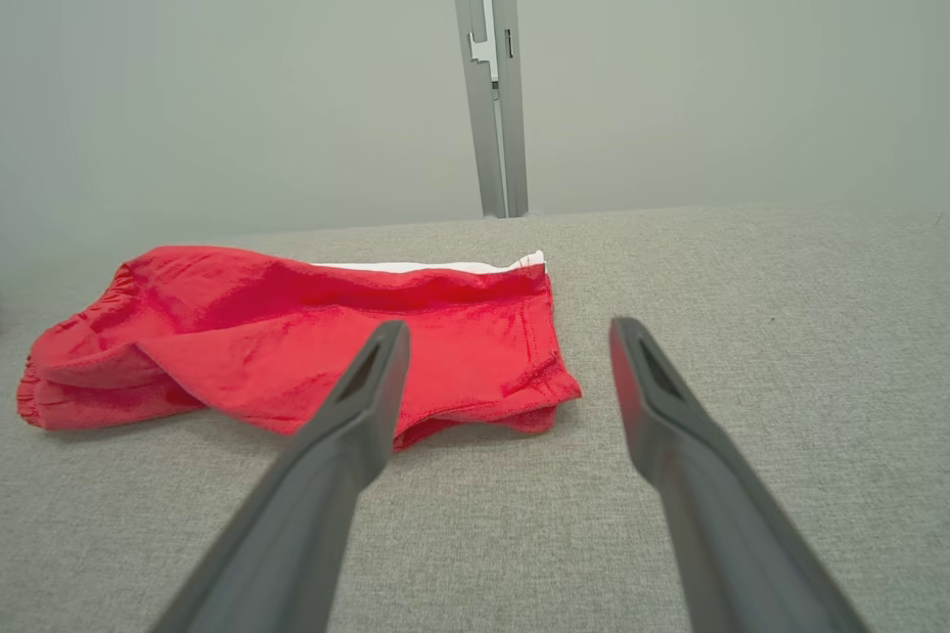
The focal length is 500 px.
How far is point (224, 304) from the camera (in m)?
0.310
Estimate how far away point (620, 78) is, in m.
0.696
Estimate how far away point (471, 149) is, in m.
0.764
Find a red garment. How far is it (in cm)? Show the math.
Position in the image: (225, 329)
Opposite edges: (42, 334), (562, 361)
Apparent size = √((562 - 42)² + (361 - 334)²) = 521 px
Actual size ≈ 29.1 cm
Depth = focal length · actual size / apparent size = 500 · 29.1 / 521 = 27.9 cm
